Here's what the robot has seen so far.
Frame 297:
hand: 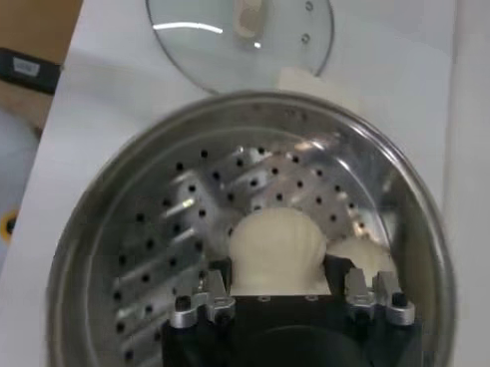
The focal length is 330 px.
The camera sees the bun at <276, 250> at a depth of 227mm.
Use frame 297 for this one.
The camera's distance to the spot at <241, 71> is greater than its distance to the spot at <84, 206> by 268mm.
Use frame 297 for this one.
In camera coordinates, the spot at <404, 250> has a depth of 289mm.
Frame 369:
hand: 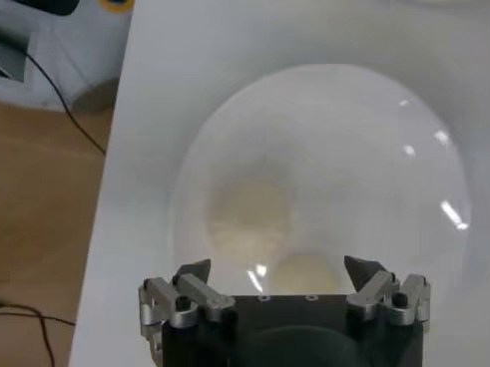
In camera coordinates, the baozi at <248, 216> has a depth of 330mm.
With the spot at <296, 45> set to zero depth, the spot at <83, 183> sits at 725mm.
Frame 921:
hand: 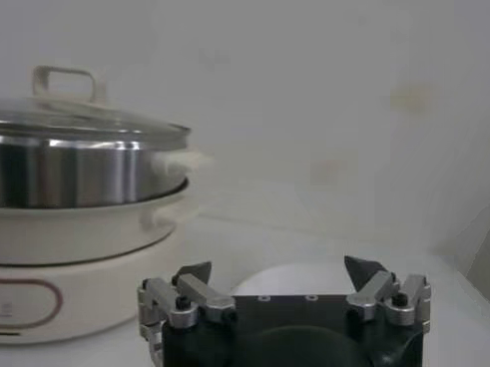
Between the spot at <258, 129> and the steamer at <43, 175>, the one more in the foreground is the steamer at <43, 175>.
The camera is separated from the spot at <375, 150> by 692mm.
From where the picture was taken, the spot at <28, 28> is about 801mm away.
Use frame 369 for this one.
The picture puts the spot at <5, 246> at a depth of 1047mm.
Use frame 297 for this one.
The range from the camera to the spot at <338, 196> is 314mm.
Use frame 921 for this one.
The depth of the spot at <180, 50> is 748mm.
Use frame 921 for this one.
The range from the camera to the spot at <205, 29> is 731mm.
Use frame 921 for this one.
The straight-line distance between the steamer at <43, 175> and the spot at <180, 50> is 542mm.
